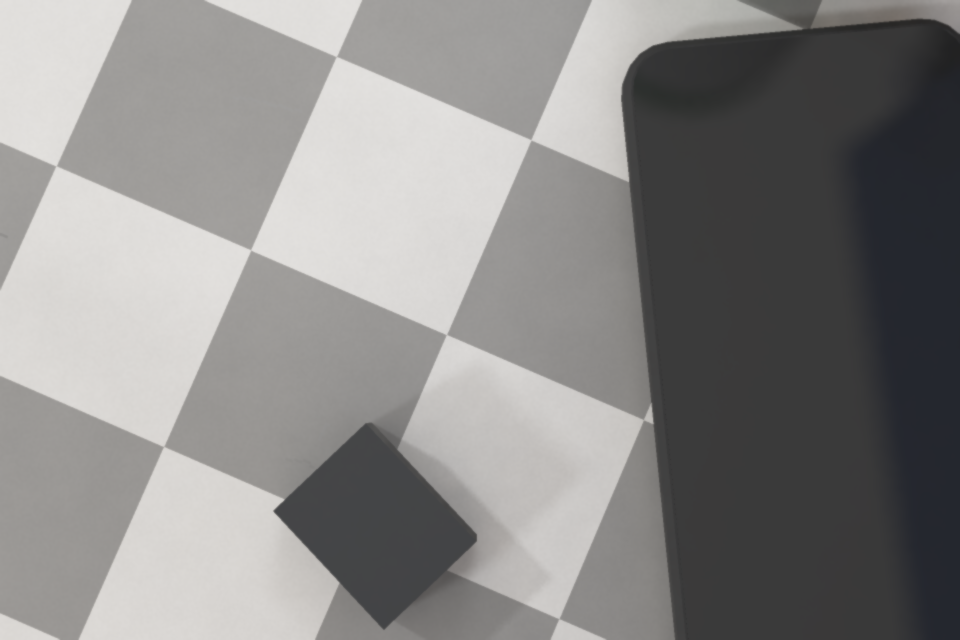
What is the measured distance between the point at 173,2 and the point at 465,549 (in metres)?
0.134

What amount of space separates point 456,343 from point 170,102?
81mm

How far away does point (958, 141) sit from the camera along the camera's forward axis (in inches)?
12.58

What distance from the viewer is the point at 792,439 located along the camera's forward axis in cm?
31.6

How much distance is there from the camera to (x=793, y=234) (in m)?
0.318

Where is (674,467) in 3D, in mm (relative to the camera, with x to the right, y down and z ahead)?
(40, 31, 315)

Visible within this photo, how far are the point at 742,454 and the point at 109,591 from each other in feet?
0.448

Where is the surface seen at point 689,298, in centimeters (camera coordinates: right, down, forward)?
(4.4, -0.4, 31.8)

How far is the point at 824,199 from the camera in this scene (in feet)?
1.046

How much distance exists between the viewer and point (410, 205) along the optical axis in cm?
32.7

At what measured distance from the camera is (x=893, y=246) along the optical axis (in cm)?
31.8

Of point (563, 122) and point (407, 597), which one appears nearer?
point (407, 597)

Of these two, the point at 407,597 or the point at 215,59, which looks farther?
the point at 215,59

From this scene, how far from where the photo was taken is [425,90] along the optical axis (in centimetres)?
32.8

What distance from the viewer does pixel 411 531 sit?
1.001 feet
